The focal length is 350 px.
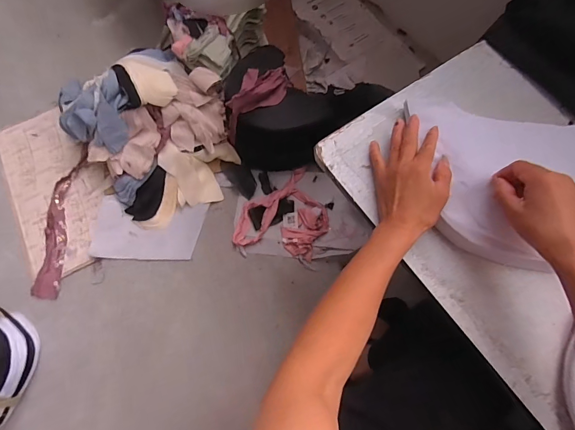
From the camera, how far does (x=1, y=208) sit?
3.060 feet

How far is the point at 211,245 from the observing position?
88.0 centimetres

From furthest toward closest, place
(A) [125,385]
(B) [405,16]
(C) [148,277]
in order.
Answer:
1. (B) [405,16]
2. (C) [148,277]
3. (A) [125,385]

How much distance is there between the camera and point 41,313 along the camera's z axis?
0.826 metres

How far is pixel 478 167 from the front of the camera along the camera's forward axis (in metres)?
0.425

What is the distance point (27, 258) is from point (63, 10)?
0.879 m

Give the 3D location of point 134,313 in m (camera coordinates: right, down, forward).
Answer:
(-0.366, 0.235, 0.827)

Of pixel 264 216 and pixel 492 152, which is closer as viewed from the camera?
pixel 492 152

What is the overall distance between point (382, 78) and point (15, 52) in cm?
119.8

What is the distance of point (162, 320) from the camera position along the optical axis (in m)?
0.821

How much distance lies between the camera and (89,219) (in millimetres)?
917

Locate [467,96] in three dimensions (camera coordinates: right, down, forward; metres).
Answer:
(0.260, -0.172, 0.501)

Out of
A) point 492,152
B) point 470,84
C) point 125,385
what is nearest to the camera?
point 492,152

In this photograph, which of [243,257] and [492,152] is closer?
[492,152]

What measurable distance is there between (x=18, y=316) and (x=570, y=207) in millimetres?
1043

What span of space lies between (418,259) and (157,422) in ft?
2.233

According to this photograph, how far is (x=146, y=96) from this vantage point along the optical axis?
0.818 meters

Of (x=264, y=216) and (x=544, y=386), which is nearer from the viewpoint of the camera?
(x=544, y=386)

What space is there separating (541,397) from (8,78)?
5.010 ft

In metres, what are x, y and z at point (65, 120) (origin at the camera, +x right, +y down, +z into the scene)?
(-0.564, -0.241, 0.880)

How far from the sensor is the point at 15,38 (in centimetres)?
117.0

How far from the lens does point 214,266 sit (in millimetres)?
858

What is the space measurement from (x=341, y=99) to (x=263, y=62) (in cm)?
26.2
